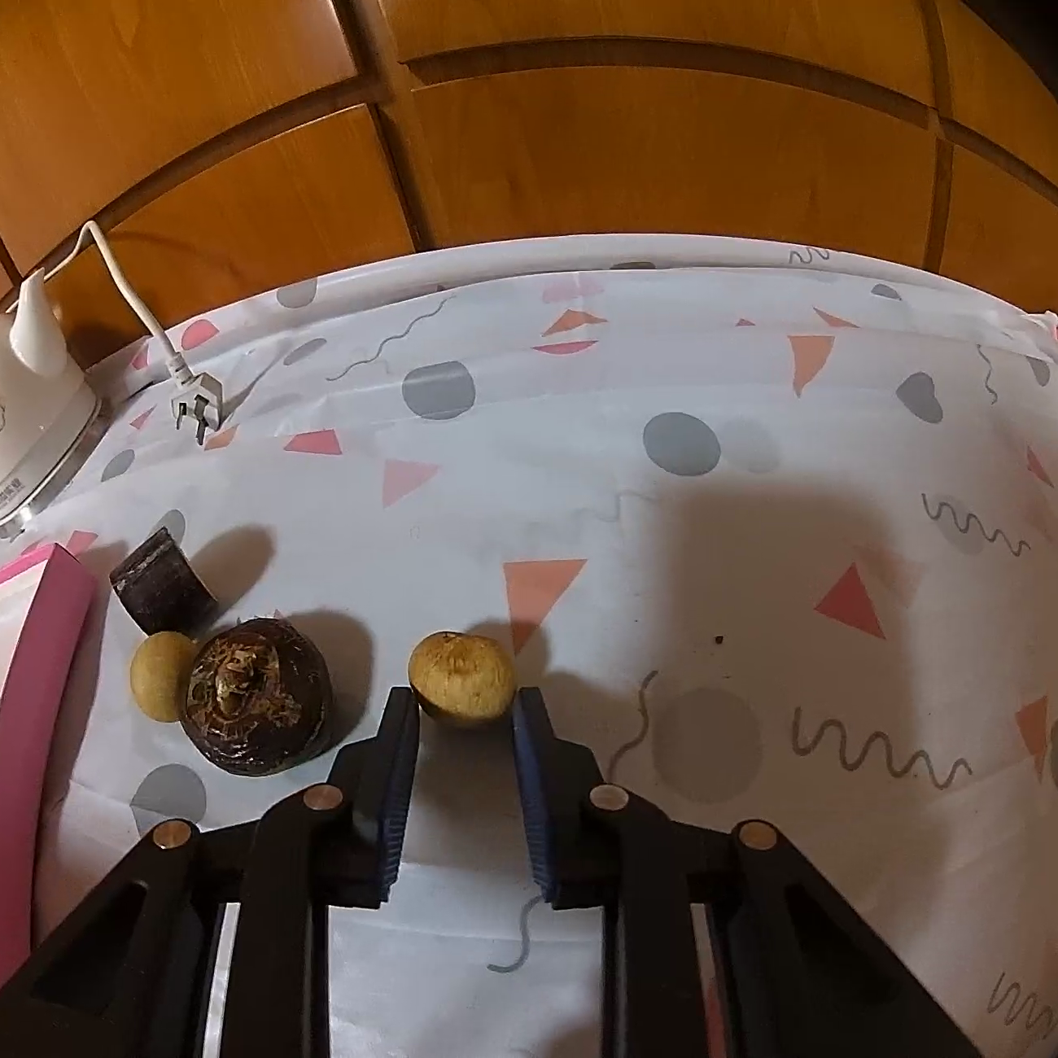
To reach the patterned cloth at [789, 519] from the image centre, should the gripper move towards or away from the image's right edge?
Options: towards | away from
towards

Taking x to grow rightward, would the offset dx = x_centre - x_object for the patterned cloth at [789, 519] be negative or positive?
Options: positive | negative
negative

